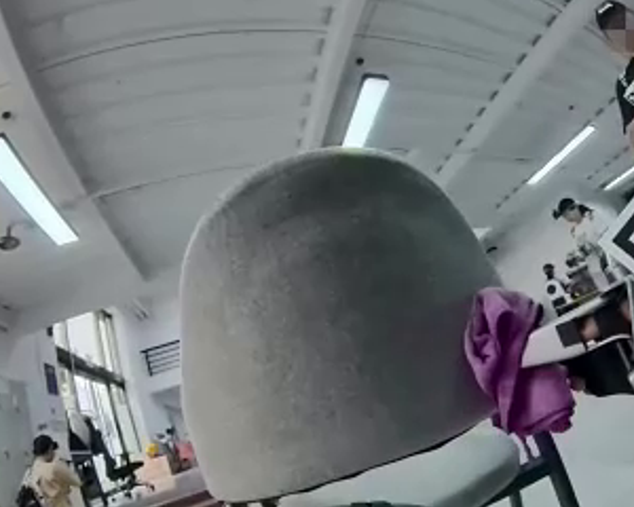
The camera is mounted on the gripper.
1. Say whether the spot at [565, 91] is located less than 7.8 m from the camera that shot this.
Yes.
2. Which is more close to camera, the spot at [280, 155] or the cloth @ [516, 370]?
cloth @ [516, 370]
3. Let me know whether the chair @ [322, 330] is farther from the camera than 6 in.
Yes.
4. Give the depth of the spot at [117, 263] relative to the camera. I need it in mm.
3595
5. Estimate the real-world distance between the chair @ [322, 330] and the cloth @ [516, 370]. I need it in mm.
168
